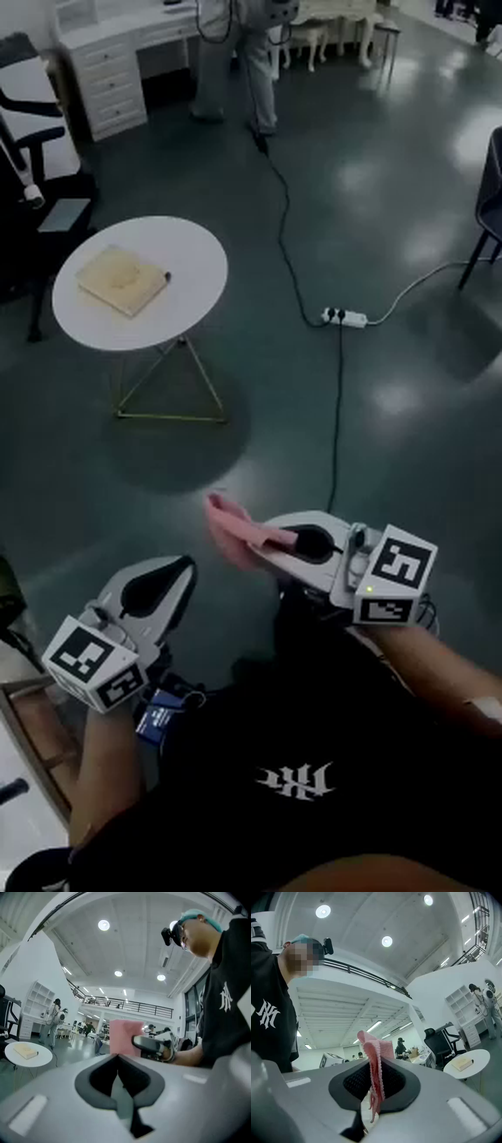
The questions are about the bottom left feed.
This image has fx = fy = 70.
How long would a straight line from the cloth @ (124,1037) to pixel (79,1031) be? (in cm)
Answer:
roughly 925.5 cm
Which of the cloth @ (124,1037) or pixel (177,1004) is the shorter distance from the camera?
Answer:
the cloth @ (124,1037)
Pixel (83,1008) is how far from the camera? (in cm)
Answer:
roughly 638.0 cm
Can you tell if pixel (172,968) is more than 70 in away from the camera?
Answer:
yes
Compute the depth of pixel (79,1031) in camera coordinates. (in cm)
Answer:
roughly 755.4 cm
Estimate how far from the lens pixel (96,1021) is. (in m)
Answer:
roughly 8.082 m
